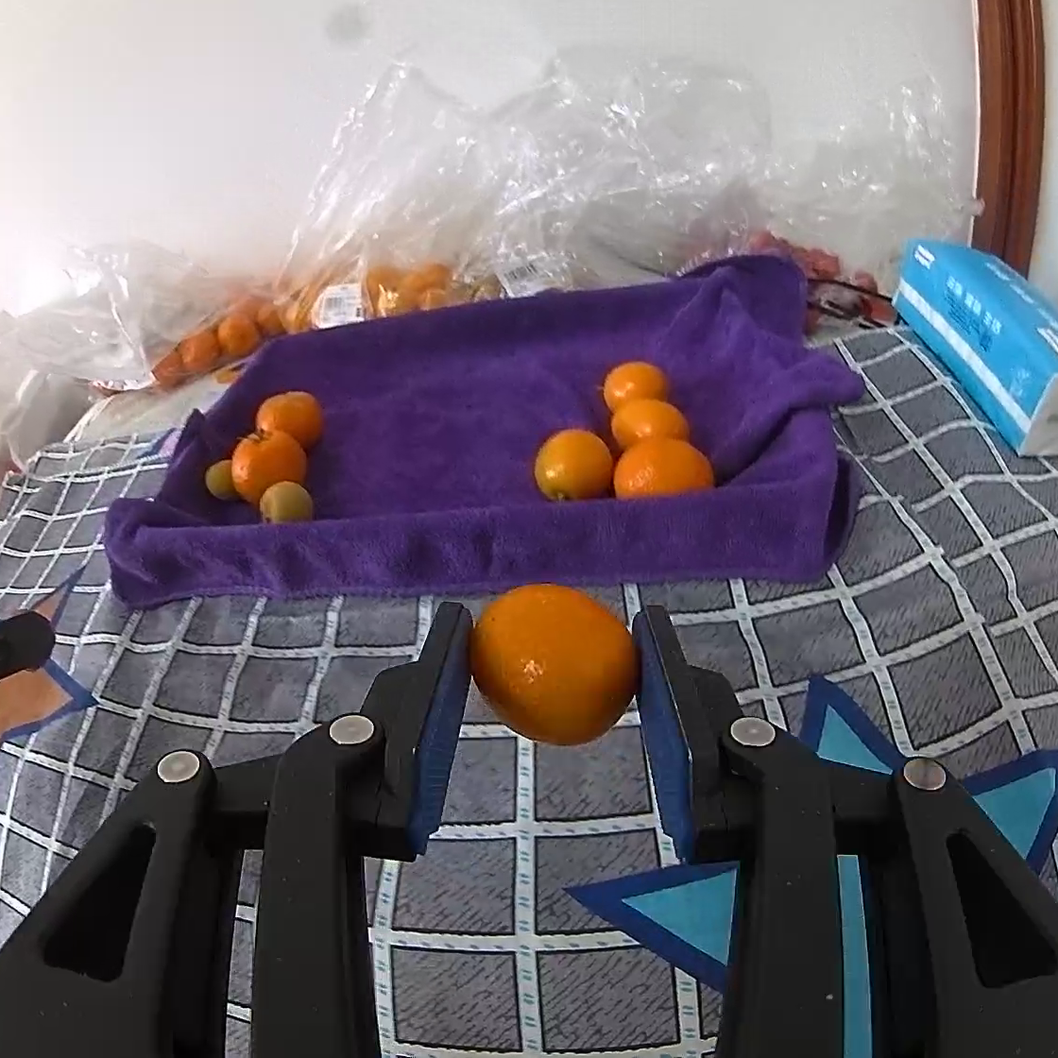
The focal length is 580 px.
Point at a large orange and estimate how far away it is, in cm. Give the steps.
Location: (654, 467)
Opposite edges: (615, 470), (710, 462)
Apparent size = sqrt((710 - 615)**2 + (470 - 462)**2) = 95 px
True size ~ 3.8 cm
Depth = focal length * true size / apparent size = 580 * 3.8 / 95 = 23.2 cm
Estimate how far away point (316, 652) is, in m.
0.221
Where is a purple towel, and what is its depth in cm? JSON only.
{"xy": [438, 407], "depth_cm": 34.2}
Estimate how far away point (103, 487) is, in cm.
34.2
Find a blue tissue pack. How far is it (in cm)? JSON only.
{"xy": [1048, 386], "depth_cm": 20.4}
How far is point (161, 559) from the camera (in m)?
0.234
